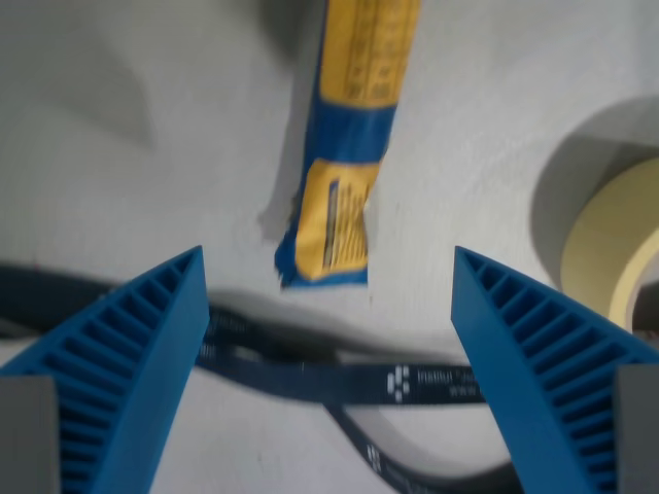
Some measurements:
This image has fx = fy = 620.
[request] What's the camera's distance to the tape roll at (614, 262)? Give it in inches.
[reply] It's 9.5 inches away.
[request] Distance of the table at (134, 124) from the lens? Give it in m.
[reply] Around 0.255 meters.
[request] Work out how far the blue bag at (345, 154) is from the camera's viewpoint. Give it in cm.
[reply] Roughly 22.7 centimeters from the viewpoint.
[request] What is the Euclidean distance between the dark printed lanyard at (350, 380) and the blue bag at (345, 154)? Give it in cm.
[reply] ~11.1 centimeters
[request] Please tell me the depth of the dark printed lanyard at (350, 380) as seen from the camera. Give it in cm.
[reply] The depth is 28.6 centimeters.
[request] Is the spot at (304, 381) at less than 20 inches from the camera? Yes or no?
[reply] Yes.
